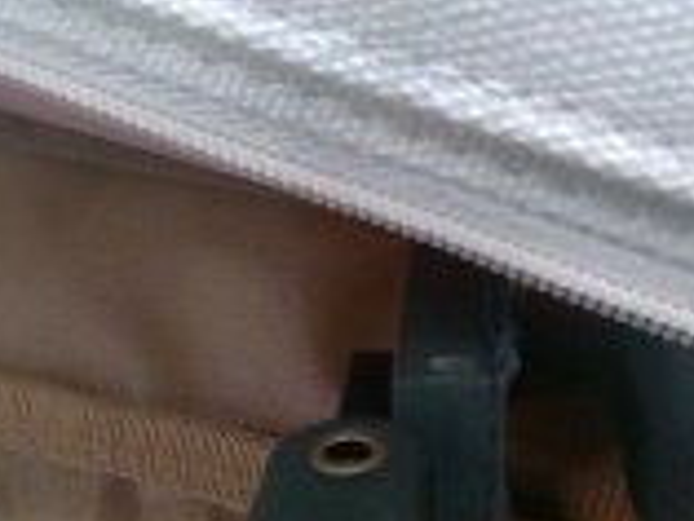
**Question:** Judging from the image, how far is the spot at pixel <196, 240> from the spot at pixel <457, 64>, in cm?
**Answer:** About 5.8 cm

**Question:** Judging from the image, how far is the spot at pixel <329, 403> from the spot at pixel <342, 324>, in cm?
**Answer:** About 0.9 cm

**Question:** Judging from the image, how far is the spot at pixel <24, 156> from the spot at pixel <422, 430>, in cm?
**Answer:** About 7.2 cm

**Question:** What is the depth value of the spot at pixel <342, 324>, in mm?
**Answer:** About 107 mm

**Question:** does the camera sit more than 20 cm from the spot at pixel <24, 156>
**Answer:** No

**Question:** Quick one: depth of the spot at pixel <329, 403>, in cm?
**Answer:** About 10.2 cm

